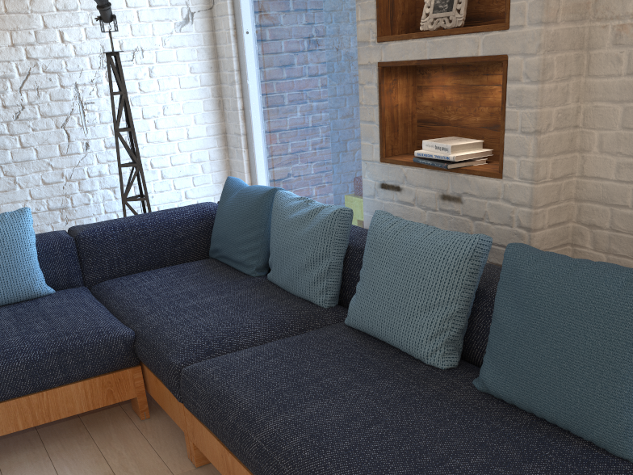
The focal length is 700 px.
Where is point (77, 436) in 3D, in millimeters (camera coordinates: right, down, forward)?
(-947, 779, 2673)

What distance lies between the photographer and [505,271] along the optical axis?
6.23ft

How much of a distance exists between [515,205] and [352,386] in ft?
2.72

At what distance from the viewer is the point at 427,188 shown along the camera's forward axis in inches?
107

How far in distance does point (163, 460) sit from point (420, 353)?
1.05 meters

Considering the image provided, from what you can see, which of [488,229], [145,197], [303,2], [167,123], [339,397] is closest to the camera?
[339,397]

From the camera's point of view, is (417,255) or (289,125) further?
(289,125)

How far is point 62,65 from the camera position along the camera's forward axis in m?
4.13

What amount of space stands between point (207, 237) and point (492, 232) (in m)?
1.64

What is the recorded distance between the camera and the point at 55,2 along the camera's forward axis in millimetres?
4073

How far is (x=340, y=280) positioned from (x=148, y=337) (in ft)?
2.50

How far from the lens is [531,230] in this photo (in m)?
2.31

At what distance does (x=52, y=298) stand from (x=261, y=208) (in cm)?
101

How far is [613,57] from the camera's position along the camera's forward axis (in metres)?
2.19

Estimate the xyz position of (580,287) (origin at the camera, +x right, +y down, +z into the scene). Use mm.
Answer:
(617, 118, 1674)

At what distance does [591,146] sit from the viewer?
2.29 metres

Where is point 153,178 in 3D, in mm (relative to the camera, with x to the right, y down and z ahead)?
(-1019, -356, 4489)

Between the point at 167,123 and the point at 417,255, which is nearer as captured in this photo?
the point at 417,255

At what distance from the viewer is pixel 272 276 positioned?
3.03 meters

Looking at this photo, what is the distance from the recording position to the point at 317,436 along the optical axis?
1.73 m

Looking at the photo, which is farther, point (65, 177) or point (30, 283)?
point (65, 177)

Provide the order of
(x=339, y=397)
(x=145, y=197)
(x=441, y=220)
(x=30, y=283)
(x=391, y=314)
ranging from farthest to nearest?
1. (x=145, y=197)
2. (x=30, y=283)
3. (x=441, y=220)
4. (x=391, y=314)
5. (x=339, y=397)

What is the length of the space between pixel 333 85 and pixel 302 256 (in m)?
1.22
